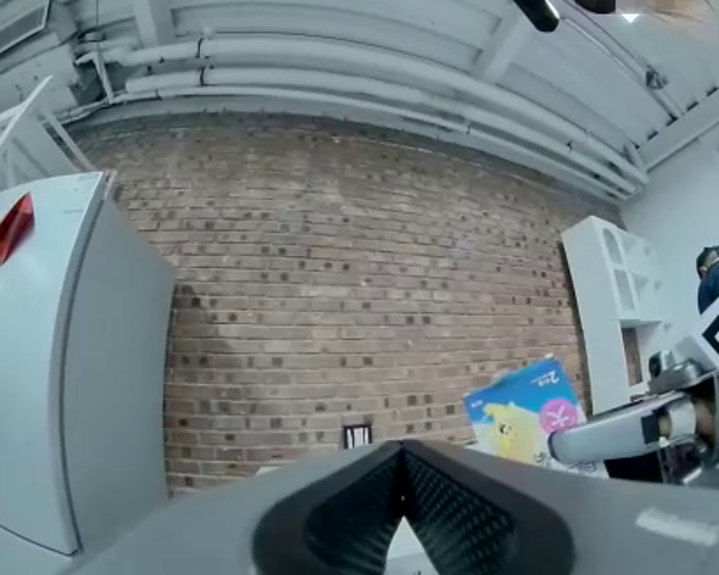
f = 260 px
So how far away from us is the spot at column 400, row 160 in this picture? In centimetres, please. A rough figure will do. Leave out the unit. 144
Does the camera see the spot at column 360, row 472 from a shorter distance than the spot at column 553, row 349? Yes.
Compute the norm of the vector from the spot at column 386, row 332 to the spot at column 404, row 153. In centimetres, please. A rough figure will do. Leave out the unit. 106
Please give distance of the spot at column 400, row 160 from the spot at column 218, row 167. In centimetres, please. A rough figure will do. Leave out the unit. 97
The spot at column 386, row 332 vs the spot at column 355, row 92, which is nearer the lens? spot at column 386, row 332
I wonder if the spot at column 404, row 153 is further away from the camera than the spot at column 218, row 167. Yes.
